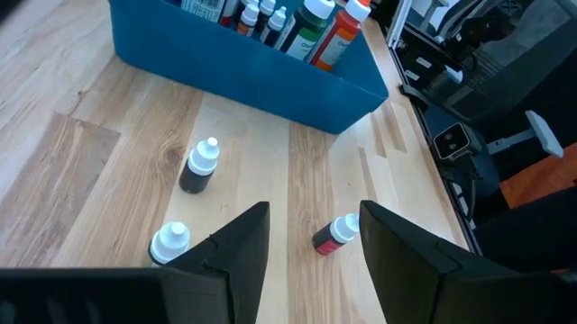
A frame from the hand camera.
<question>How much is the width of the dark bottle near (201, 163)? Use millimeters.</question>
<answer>I'd say 18 mm.</answer>
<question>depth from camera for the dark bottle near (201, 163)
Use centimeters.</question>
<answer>Depth: 18.5 cm.</answer>
